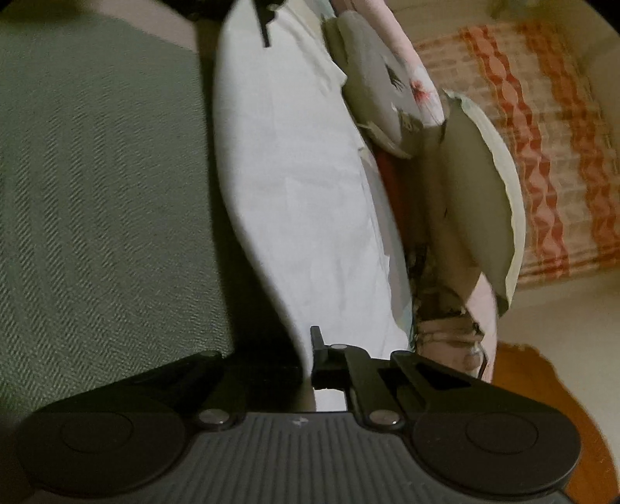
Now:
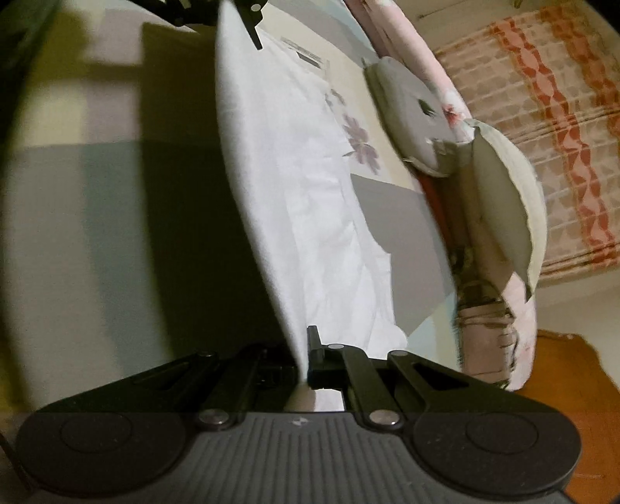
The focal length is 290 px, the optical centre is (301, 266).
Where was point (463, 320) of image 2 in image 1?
[422, 337]
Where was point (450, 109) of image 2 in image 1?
[417, 86]
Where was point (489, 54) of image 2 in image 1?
[455, 57]
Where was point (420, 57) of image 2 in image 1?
[389, 30]
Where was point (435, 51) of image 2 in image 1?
hidden
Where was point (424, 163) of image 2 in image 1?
[386, 133]
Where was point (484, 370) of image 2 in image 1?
hidden
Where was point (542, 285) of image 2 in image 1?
hidden
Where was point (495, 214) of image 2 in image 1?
[468, 208]
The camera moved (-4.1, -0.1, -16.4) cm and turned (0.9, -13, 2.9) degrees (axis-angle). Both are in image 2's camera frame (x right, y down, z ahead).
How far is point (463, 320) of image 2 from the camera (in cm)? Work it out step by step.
Match in image 1: (422, 337)
Lens distortion: too large to triangulate
Depth by eye ~ 61.5 cm
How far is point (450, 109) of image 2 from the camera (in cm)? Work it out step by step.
Match in image 1: (417, 86)
Lens distortion: too large to triangulate
Depth by eye ~ 66.6 cm
